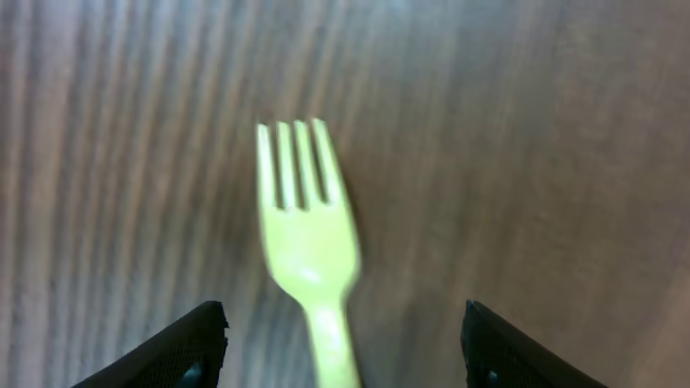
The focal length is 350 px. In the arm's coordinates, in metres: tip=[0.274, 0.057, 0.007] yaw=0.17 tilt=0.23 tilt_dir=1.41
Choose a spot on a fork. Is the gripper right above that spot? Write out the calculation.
Fork: pixel (307, 239)
Going straight down, the gripper lands at: (340, 299)
Gap right in the image ≈ -0.010 m
Gap up in the image ≈ 0.020 m
Image right, in the arm's axes = (cos(yaw), sin(yaw)) = (cos(0.17), sin(0.17)) = (0.986, 0.169)
Image up, in the arm's axes = (-sin(yaw), cos(yaw)) = (-0.169, 0.986)
Move = gap right · image right + gap up · image up = -0.010 · (0.986, 0.169) + 0.020 · (-0.169, 0.986) = (-0.013, 0.018) m
New position = tip + move = (0.274, 0.057) + (-0.013, 0.018) = (0.261, 0.075) m
Distance to move = √((-0.013)² + 0.018²) = 0.022 m
Lined up (within 0.02 m)? 0.022 ≥ 0.02, so no
